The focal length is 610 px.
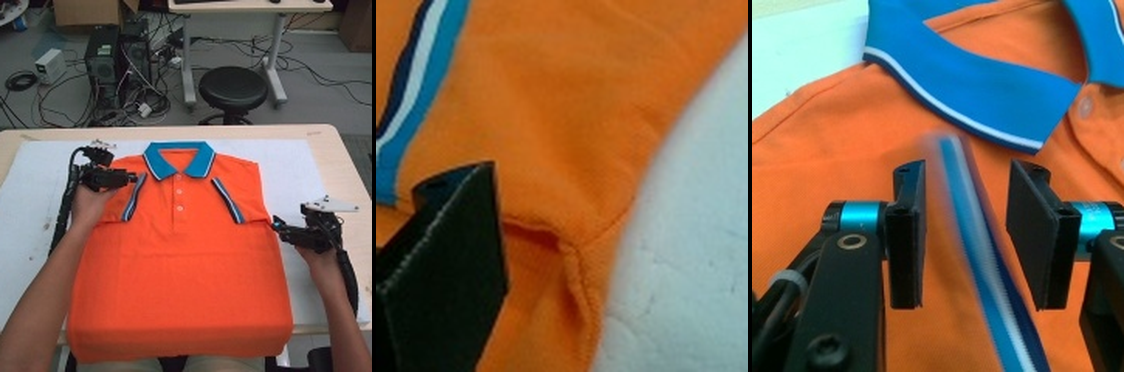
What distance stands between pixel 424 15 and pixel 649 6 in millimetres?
75

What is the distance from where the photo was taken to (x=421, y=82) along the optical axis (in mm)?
189

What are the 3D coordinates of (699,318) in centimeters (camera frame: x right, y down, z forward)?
(3.2, 3.1, 13.7)

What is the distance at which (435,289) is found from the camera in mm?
85

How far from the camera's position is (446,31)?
20.5 centimetres

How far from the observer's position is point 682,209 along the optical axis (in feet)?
0.521

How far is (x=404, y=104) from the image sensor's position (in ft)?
0.605

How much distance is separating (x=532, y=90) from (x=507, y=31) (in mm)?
35

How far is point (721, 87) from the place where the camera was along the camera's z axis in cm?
18.9

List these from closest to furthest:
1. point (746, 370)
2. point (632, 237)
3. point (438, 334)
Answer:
point (438, 334), point (746, 370), point (632, 237)

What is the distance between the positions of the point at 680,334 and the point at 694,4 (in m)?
0.122

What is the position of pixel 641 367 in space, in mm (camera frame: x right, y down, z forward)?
(18, 40, 131)

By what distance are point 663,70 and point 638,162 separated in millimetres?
40

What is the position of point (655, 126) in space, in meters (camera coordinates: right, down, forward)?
(0.026, -0.016, 0.166)

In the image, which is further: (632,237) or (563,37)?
(563,37)

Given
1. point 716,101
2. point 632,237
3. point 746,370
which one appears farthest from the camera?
point 716,101

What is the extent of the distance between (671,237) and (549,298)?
37 mm

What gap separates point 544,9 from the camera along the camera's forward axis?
0.218 metres

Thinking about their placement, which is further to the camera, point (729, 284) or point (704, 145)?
point (704, 145)

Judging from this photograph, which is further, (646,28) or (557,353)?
(646,28)

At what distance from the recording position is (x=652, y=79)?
0.177m

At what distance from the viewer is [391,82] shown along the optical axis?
19.7 cm

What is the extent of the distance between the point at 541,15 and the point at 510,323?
0.117 m
